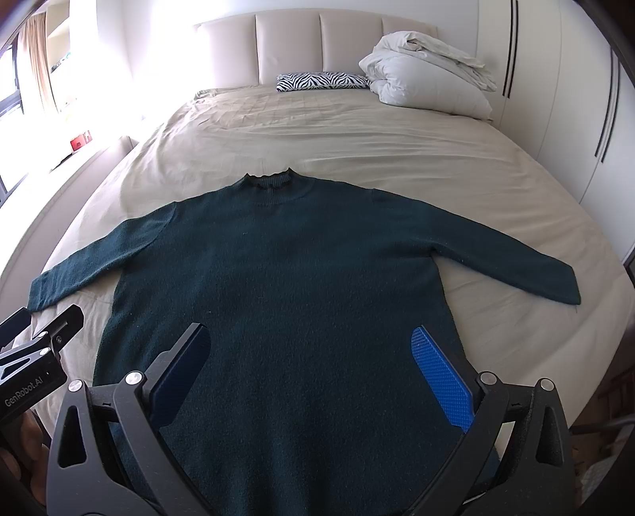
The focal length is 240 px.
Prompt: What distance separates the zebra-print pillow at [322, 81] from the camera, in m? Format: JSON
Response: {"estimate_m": 1.219}

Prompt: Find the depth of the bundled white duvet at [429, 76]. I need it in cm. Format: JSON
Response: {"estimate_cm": 79.7}

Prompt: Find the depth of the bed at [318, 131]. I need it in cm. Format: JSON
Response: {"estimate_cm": 66.0}

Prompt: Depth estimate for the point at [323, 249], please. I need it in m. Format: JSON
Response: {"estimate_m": 0.324}

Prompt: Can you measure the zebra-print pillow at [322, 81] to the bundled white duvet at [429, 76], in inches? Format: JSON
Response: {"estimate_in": 26.7}

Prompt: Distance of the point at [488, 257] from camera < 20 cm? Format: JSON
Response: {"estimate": false}

